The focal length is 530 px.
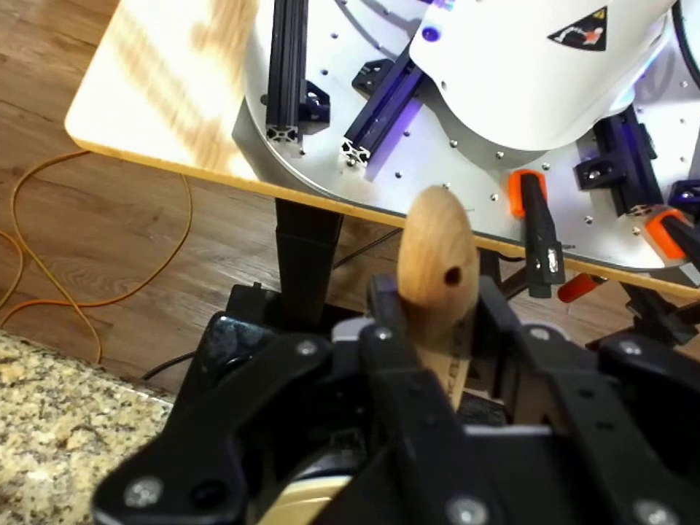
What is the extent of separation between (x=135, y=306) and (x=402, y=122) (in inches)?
39.27

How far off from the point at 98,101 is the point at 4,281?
1.019 m

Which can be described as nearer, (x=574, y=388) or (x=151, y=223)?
(x=574, y=388)

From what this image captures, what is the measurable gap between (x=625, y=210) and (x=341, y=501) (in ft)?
1.393

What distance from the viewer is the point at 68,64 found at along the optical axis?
1.440 metres

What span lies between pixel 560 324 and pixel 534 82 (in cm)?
110.3

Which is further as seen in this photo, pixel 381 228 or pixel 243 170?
pixel 381 228

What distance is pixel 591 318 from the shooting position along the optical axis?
53.98 inches

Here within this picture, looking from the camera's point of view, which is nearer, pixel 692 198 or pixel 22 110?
pixel 692 198

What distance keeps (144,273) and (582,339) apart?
1090mm

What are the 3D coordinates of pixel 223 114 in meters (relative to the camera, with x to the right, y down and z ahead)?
(-0.105, -0.123, 0.442)

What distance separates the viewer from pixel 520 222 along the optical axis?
0.432 meters

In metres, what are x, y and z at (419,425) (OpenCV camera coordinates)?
(0.012, 0.027, 0.089)

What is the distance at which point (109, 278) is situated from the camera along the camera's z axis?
1262 millimetres

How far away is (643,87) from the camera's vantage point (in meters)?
0.488

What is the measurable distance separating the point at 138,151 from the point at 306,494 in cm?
30.9

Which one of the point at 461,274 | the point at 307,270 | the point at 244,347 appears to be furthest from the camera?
the point at 307,270

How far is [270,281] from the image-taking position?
1.309 metres

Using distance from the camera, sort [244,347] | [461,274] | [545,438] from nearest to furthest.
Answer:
[545,438], [461,274], [244,347]

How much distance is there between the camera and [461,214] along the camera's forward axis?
0.510ft

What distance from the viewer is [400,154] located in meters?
0.438

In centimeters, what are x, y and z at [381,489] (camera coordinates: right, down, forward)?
(0.5, 3.6, 8.4)

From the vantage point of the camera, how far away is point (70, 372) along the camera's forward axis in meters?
0.395
